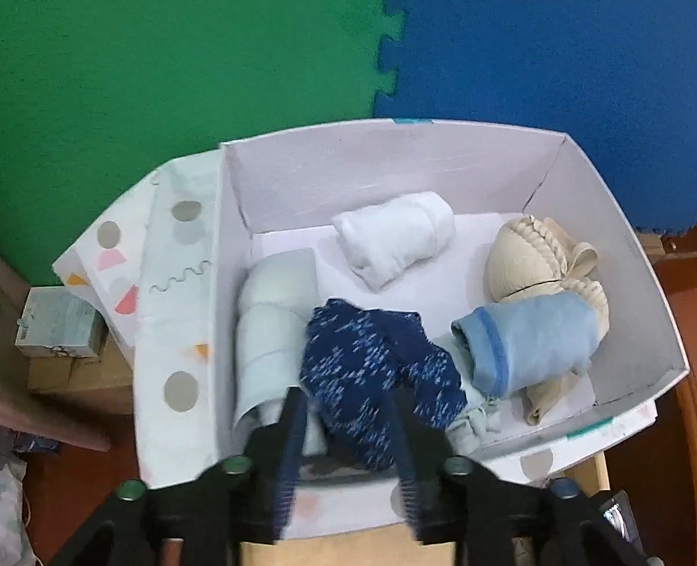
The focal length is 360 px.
the surface at (x=48, y=259) distance from viewpoint (centimetres) = 44.9
the surface at (x=511, y=383) vs the surface at (x=319, y=402) nearer camera = surface at (x=319, y=402)
the surface at (x=222, y=29)/the surface at (x=172, y=103) farther from lens = surface at (x=172, y=103)
foreground pick, the surface at (x=106, y=166) vs the surface at (x=464, y=362) = surface at (x=464, y=362)
d(the surface at (x=319, y=402), the surface at (x=222, y=29)) (centimetres) = 34.9
estimated 3D distance, the surface at (x=48, y=259) to the surface at (x=172, y=103) (centimetres) = 37.4
estimated 3D distance, the surface at (x=464, y=362) to the surface at (x=106, y=166) (centimetres) = 46.0
